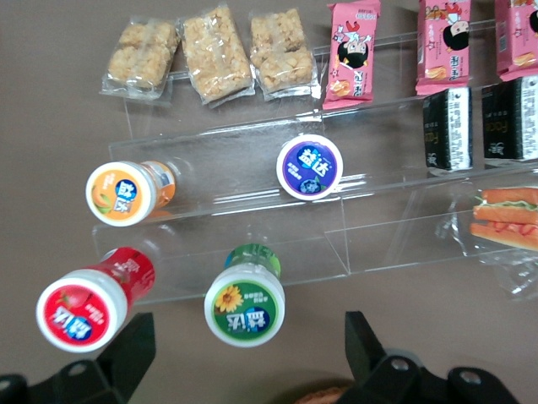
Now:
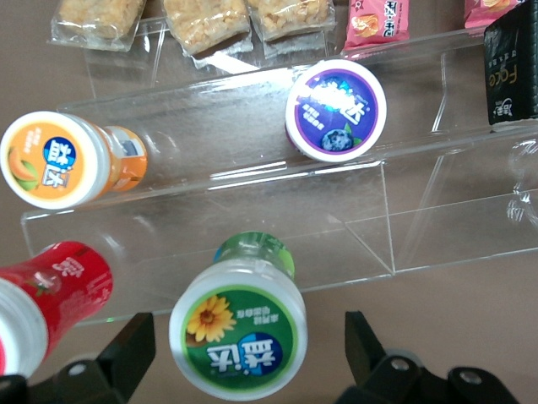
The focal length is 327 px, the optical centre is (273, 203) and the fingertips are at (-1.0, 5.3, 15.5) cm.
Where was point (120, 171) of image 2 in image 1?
[160, 197]
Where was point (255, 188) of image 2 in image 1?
[254, 213]
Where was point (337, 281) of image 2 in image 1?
[309, 278]
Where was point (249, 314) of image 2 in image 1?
[251, 296]
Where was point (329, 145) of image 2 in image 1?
[305, 189]
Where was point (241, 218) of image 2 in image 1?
[245, 232]
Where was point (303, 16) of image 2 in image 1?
[293, 78]
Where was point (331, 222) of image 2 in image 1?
[306, 238]
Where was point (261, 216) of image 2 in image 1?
[258, 231]
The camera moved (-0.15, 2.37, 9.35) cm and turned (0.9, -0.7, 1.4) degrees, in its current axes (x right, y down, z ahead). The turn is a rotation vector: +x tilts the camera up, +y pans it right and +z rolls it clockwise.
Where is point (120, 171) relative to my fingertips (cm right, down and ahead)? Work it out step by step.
Match in image 1: (160, 197)
Lens distortion: small
Without the rotation = (160, 197) rotated by (-0.9, 0.7, -1.4) degrees = (164, 205)
Shift in x = 164 - 120 = 44 px
Pixels from centre = 164 - 273 = -109 px
Depth = (focal length × move right - pixels from centre × move ahead) / shift = (327 × (-0.15) - (-109) × 9.35) / 44 = (-49.05 - (-1019.15)) / 44 = 970.1 / 44 = 22.0 cm
Right of the camera = (x - centre x) × depth / focal length = (120 - 273) × 22.0 / 327 = -10.3 cm
Down from the camera = (y - centre y) × depth / focal length = (171 - 203) × 22.0 / 327 = -2.2 cm
From the fingertips = (right, down, depth) - fingertips = (-10.3, -2.2, 22.0) - (-1.0, 5.3, 15.5) = (-9.3, -7.5, 6.5) cm
Between the fingers? no
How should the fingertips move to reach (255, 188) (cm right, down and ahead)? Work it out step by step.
Match in image 1: (254, 213)
Lens distortion: small
Without the rotation = (254, 213) rotated by (-0.9, 0.7, -1.4) degrees = (258, 219)
Shift in y = 219 - 188 = 31 px
Pixels from centre = 219 - 203 = 16 px
Depth = (focal length × move down - pixels from centre × move ahead) / shift = (327 × 2.37 - 16 × 9.35) / 31 = (774.99 - 149.6) / 31 = 625.39 / 31 = 20.2 cm
Right of the camera = (x - centre x) × depth / focal length = (255 - 273) × 20.2 / 327 = -1.1 cm
Down from the camera = (y - centre y) × depth / focal length = (188 - 203) × 20.2 / 327 = -0.9 cm
From the fingertips = (right, down, depth) - fingertips = (-1.1, -0.9, 20.2) - (-1.0, 5.3, 15.5) = (-0.1, -6.2, 4.7) cm
Between the fingers? no
